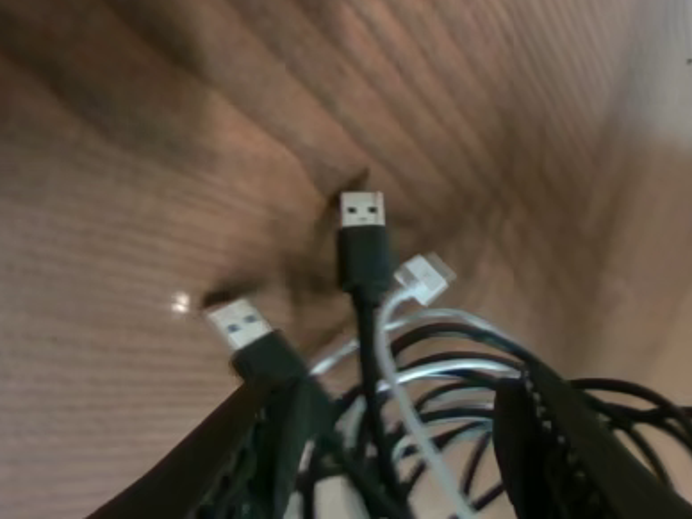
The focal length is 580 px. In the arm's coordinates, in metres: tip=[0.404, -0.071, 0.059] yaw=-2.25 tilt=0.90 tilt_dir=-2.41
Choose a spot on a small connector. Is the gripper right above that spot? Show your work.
Small connector: at (239, 321)
Spot straight below the gripper: (164, 243)
Offset right in the picture ≈ 0.011 m
Offset up in the picture ≈ -0.027 m
Picture right, in the arm's axes = (cos(yaw), sin(yaw)) = (cos(-2.25), sin(-2.25)) = (-0.628, -0.778)
Picture up, in the arm's axes = (-sin(yaw), cos(yaw)) = (0.778, -0.628)
Move = offset right * picture right + offset up * picture up = 0.011 * (-0.628, -0.778) + (-0.027) * (0.778, -0.628) = (-0.028, 0.008) m
New position = tip + move = (0.404, -0.071) + (-0.028, 0.008) = (0.376, -0.063) m
Distance to move = sqrt((-0.028)^2 + 0.008^2) = 0.029 m
Lined up (within 0.02 m)? 0.029 >= 0.02, so no
